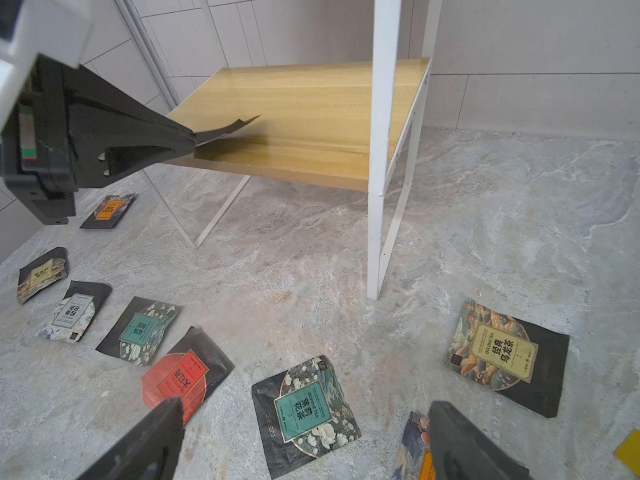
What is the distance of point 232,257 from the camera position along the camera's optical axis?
412mm

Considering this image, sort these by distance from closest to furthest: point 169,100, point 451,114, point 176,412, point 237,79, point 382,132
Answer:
point 176,412, point 382,132, point 237,79, point 451,114, point 169,100

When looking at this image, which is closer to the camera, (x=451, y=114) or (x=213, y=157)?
(x=213, y=157)

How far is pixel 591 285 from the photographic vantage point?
30.6 centimetres

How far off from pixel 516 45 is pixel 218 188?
1.698 feet

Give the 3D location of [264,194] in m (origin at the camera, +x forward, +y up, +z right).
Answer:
(0.494, 0.074, -0.101)

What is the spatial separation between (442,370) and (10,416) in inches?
20.03

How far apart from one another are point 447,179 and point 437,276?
171 millimetres

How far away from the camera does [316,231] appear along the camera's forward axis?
41.8cm

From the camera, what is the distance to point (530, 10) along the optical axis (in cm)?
40.0

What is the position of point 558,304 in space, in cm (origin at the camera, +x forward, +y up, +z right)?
(29.8, -6.3, 24.5)

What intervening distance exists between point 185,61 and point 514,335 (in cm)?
83.9

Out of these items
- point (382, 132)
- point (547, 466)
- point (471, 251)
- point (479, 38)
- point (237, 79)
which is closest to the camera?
point (382, 132)

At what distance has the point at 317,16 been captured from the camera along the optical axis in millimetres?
507

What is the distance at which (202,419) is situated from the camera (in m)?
0.275

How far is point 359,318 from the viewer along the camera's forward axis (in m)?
0.321

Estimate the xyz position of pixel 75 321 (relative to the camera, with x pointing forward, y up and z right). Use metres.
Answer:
(0.377, -0.110, -0.358)

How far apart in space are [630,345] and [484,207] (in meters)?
0.191

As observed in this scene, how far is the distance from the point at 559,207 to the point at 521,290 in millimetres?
138

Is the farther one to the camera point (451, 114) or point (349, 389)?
point (451, 114)

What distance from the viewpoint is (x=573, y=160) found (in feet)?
1.382

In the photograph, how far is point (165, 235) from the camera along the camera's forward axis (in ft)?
1.541

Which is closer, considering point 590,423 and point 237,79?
point 590,423
